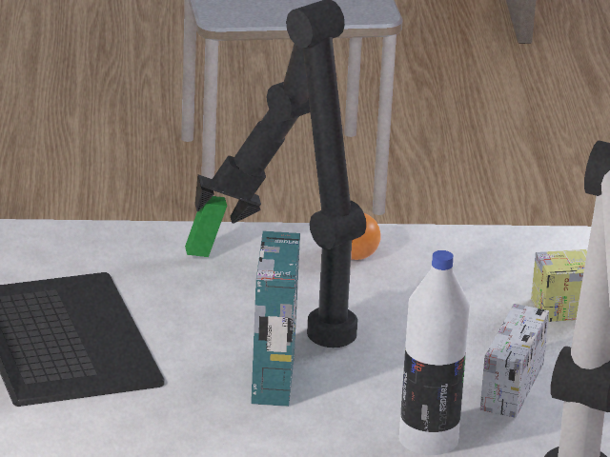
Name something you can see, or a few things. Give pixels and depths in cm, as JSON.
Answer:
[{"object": "box", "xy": [559, 283], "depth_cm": 427.7}]

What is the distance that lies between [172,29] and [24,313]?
258.8 centimetres

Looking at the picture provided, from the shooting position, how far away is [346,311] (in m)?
4.209

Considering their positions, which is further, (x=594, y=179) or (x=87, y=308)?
(x=87, y=308)

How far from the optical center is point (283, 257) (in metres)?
4.014

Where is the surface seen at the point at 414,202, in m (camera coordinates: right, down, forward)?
(0.242, -0.058, 5.998)

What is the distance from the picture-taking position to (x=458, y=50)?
6.708 m

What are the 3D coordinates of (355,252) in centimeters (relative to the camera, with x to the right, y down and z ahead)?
(8.2, 4.0, 442.4)

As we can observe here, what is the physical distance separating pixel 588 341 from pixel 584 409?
0.345 ft

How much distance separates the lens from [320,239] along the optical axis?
162.85 inches

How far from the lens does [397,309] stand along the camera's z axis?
14.180 feet

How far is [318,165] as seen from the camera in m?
4.101

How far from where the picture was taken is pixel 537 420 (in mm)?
4053

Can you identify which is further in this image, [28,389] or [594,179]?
[28,389]

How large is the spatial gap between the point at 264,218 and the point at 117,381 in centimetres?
185.4

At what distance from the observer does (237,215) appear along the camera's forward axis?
4384 mm

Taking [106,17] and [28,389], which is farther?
[106,17]

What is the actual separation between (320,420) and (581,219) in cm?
204.4
